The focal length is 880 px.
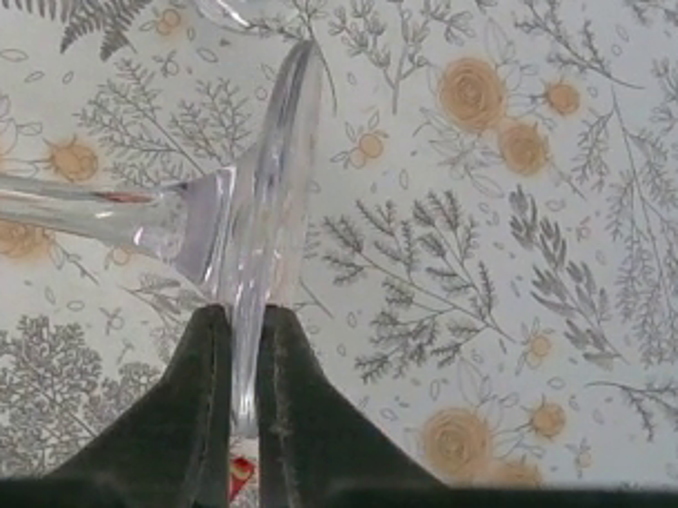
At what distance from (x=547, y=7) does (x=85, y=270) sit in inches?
11.29

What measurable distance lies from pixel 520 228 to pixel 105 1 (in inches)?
9.47

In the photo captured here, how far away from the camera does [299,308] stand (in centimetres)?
42.3

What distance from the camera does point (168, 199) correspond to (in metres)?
0.148

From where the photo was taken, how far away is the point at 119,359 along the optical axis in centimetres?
39.0

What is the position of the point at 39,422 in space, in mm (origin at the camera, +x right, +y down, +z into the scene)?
(-131, 74, 376)

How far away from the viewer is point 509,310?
18.32 inches

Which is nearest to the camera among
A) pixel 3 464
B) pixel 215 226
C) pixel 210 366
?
pixel 210 366

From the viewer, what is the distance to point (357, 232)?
0.437m

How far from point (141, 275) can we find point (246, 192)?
0.867 feet

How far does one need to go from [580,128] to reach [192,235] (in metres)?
0.384

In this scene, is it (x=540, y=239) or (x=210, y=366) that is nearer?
(x=210, y=366)

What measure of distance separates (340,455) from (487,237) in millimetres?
387

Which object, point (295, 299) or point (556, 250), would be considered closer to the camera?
point (295, 299)

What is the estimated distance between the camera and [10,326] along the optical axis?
374 mm

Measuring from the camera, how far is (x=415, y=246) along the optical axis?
44.8cm

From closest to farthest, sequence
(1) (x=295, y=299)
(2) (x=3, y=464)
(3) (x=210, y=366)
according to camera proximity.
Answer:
(3) (x=210, y=366) → (2) (x=3, y=464) → (1) (x=295, y=299)

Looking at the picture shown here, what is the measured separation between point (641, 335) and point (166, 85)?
0.946 feet

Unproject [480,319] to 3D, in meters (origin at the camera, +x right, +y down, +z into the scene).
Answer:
(0.071, 0.033, 0.459)

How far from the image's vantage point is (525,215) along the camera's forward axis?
0.473 metres

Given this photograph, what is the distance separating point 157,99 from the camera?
0.403 meters

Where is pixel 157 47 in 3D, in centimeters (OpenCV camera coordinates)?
(-8.6, -9.8, 40.5)

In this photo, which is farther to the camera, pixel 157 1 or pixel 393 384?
pixel 393 384
